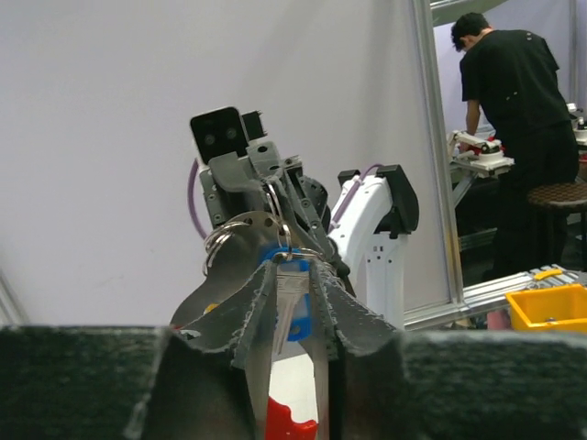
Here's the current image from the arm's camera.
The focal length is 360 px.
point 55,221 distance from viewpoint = 76.5 cm
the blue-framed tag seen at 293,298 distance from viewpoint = 15.8 cm
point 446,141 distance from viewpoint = 77.3 cm
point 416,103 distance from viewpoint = 74.7 cm
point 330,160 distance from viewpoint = 76.9 cm
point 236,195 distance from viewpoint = 22.8 cm
